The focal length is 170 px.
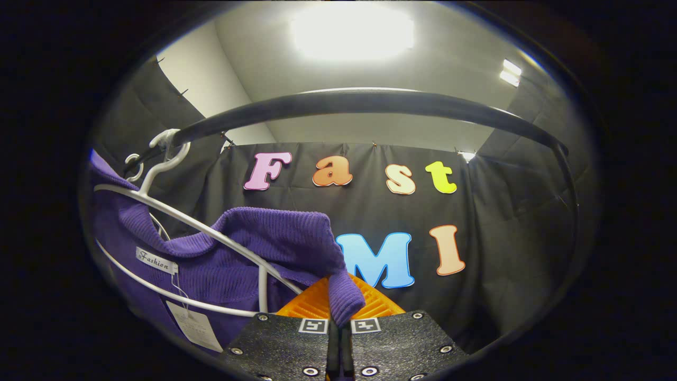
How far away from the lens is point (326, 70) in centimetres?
136.9

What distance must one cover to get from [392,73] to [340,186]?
1.63m

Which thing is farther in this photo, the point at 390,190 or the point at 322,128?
the point at 322,128

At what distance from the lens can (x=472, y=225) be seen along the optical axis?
0.72m

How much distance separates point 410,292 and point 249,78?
255.4 centimetres

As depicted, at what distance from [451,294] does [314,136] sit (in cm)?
273.3

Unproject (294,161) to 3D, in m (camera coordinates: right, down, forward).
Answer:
(-0.288, -0.240, 1.041)

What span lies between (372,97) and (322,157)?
101.5 centimetres

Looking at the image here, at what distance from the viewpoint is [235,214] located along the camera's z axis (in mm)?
128

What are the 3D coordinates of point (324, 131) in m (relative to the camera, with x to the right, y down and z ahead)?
(-0.225, -1.093, 2.419)

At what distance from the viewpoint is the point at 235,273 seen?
4.78 inches

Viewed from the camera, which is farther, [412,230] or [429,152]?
[429,152]

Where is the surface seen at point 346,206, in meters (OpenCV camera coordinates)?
(0.037, 0.072, 0.887)

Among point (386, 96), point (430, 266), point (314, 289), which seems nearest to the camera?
point (386, 96)

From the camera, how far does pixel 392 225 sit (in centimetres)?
80.3

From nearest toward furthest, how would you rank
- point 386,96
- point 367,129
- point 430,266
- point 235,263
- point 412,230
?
point 386,96
point 235,263
point 430,266
point 412,230
point 367,129

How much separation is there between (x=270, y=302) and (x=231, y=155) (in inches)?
49.32

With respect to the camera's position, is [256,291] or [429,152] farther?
[429,152]

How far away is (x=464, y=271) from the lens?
594mm

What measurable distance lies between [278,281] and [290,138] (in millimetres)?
2786

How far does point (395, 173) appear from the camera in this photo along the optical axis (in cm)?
98.4

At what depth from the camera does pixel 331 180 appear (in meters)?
0.97

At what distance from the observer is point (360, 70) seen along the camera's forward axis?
1.36 m
